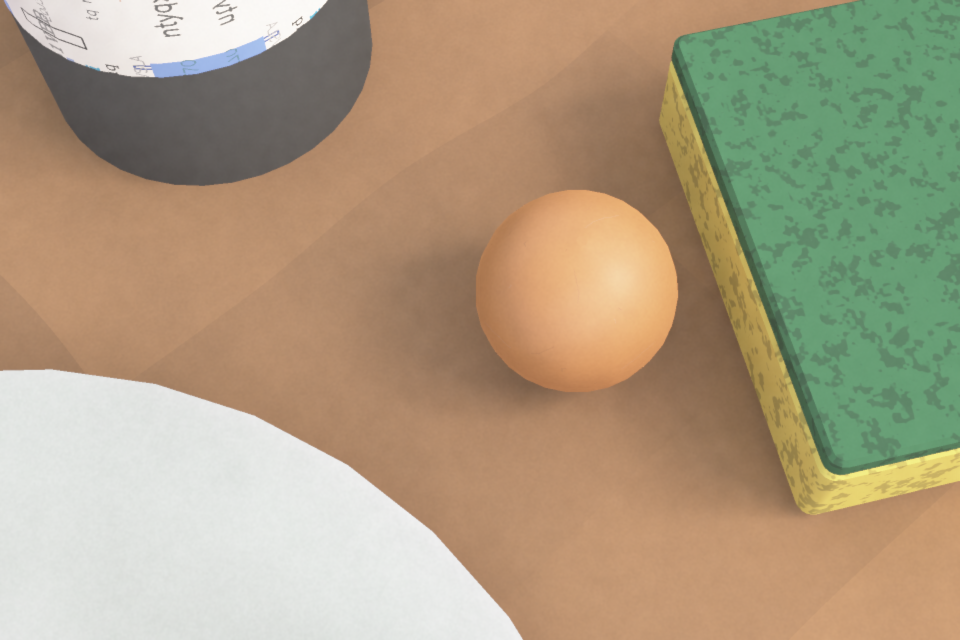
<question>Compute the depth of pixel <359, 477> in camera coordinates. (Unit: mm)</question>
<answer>246</answer>
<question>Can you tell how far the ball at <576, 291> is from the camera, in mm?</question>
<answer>238</answer>
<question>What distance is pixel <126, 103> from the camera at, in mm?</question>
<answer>267</answer>
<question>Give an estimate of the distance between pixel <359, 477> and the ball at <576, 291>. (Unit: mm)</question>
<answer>54</answer>
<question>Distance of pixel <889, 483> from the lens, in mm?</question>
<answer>248</answer>
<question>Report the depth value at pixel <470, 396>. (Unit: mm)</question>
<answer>270</answer>
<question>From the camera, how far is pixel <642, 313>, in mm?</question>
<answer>242</answer>
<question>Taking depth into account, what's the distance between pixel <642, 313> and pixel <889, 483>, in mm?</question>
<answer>58</answer>
